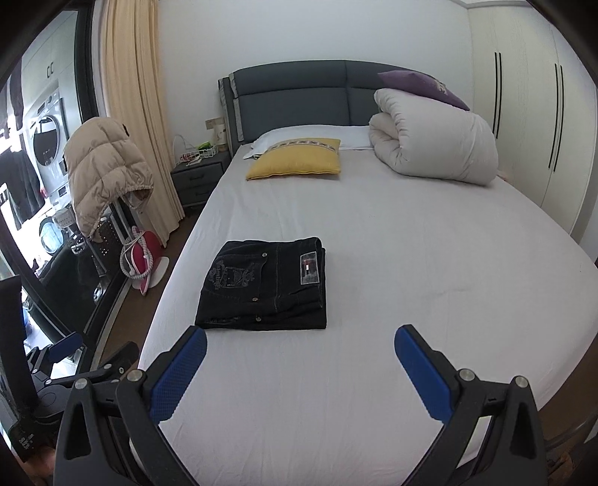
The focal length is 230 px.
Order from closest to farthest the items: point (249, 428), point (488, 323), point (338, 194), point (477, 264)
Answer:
point (249, 428) → point (488, 323) → point (477, 264) → point (338, 194)

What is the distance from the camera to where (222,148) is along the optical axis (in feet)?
5.637

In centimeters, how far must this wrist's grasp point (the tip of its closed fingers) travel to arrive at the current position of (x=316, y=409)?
25.9

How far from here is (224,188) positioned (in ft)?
3.077

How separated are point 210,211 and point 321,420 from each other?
74.8cm

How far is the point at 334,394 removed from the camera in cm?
31.4

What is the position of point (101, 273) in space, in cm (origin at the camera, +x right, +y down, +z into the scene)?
(-135.6, 10.8, 114.6)

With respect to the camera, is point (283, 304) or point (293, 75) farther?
point (293, 75)

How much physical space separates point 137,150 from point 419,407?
4.976ft

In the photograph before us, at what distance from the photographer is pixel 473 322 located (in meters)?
0.377

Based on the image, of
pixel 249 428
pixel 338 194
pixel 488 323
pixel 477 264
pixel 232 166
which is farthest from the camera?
pixel 232 166

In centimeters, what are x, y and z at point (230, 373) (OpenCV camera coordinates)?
(-11.6, 19.8, 34.7)

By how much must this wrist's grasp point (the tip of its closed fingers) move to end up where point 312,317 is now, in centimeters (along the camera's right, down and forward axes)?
(2.5, 7.4, 28.6)

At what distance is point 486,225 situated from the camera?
0.656m

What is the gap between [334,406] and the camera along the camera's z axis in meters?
0.298

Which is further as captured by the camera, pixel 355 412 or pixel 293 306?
pixel 293 306

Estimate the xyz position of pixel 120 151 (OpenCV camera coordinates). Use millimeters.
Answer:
(-933, -556, 833)

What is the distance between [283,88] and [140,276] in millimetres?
1673

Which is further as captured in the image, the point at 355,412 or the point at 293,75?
the point at 293,75

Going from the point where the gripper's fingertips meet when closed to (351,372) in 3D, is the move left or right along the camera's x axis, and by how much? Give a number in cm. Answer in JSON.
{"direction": "right", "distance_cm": 8.8}

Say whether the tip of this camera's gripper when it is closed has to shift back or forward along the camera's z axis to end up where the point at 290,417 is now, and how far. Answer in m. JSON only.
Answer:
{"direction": "forward", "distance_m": 0.159}

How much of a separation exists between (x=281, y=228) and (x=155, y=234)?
1226mm

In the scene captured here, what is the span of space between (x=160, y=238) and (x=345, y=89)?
1.830 m

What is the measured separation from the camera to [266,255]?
49.0cm

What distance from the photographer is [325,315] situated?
0.417m

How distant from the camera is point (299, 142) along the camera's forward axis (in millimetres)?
1044

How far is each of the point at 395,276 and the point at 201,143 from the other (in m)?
1.890
